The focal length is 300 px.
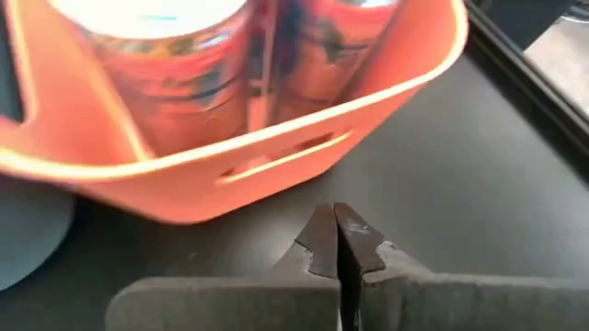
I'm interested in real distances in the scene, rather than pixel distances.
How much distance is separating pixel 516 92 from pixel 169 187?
1.064 feet

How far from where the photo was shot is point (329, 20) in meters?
0.110

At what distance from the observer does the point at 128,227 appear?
0.184m

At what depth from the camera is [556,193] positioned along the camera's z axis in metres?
0.244

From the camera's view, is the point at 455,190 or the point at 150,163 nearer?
the point at 150,163

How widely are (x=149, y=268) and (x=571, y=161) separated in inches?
13.68

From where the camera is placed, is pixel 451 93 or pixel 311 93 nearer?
pixel 311 93

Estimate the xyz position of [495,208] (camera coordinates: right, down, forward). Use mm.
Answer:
(151, 32, 229)

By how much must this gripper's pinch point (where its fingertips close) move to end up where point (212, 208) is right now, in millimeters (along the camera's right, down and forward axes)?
(-55, 2, 40)

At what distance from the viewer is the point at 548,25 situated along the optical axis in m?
1.239

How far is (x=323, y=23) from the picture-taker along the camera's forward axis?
113mm

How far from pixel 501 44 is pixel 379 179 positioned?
0.205 meters

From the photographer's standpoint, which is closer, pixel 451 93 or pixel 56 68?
pixel 56 68

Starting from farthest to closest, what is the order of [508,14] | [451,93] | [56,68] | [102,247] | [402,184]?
[508,14] > [451,93] > [402,184] > [102,247] > [56,68]

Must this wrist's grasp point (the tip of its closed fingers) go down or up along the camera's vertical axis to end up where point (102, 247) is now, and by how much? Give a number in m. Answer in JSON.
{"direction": "down", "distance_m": 0.030}

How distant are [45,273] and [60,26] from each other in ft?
0.469

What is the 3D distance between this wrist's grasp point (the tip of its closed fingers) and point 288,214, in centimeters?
9.6

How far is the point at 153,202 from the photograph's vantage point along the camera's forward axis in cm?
10.8

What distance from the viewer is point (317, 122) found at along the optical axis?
0.096 meters

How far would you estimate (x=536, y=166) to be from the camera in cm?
25.3

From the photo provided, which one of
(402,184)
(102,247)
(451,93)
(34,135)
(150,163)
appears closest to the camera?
(150,163)

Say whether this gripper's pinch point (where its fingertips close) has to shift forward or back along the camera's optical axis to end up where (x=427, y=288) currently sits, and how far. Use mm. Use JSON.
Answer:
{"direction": "back", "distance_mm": 71}

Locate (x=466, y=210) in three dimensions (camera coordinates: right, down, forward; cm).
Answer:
(12.6, 3.3, 22.4)

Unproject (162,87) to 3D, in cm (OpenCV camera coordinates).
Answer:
(-4.6, -2.6, 9.9)

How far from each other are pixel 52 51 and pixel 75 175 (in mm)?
124

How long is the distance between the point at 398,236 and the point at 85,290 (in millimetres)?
195

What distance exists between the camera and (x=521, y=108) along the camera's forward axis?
28.2 centimetres
